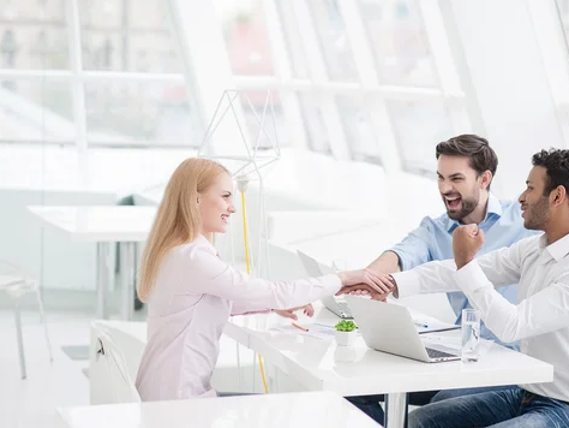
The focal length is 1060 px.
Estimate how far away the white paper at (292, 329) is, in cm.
320.1
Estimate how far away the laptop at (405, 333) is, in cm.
283.6
